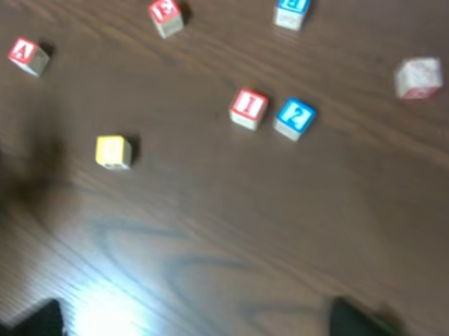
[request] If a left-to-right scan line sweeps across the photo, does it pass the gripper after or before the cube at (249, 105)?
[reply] before
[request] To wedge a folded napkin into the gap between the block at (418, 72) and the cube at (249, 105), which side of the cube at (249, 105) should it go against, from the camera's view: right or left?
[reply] right
